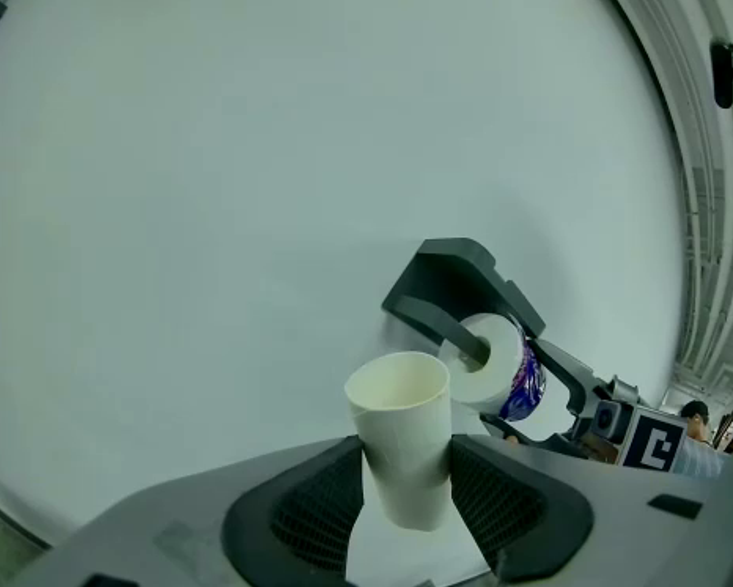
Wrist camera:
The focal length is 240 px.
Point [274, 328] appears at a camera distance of 25.7 cm.
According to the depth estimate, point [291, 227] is 24.6 cm from the camera.
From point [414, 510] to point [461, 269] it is 21.4 cm.
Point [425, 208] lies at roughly 27.8 cm from the camera.
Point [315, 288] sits 26.2 cm from the camera.
